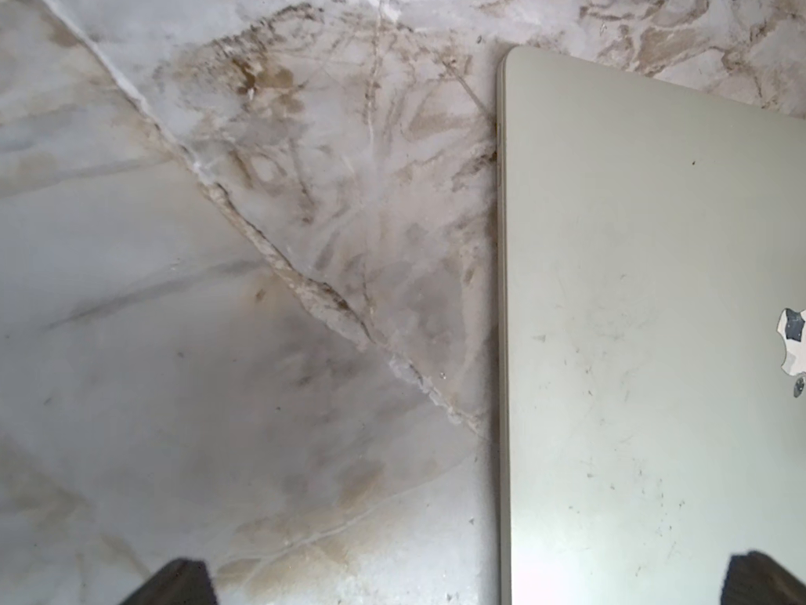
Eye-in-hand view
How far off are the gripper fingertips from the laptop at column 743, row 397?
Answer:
Distance is 184 mm.
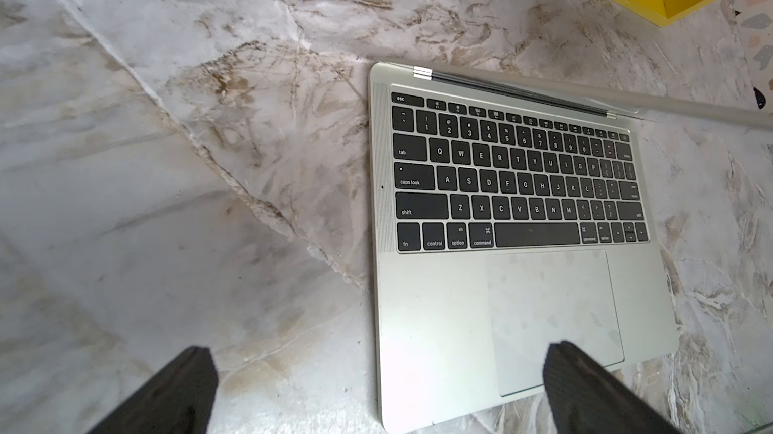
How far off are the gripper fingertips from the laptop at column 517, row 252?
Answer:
Distance is 192 mm.
